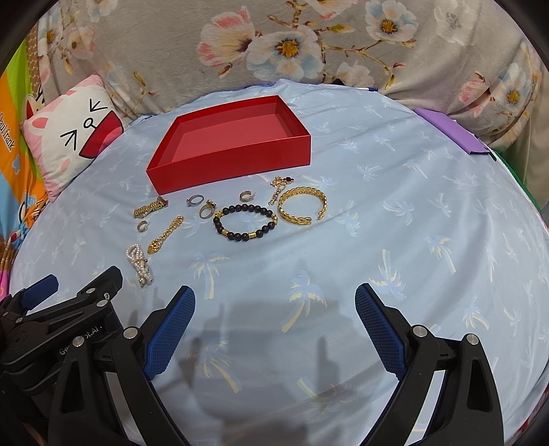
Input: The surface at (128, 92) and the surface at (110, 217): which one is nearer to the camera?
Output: the surface at (110, 217)
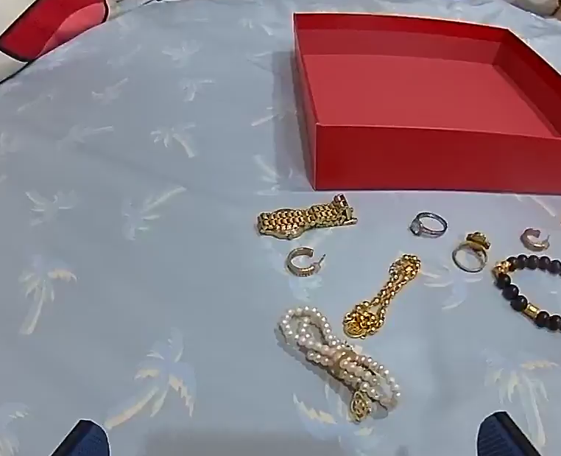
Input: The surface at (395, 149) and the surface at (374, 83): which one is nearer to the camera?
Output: the surface at (395, 149)
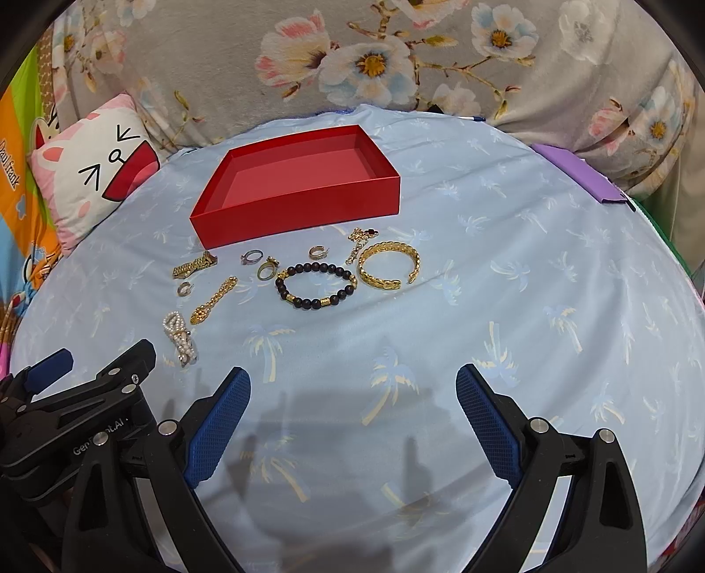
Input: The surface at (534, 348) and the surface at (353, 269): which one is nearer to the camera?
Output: the surface at (534, 348)
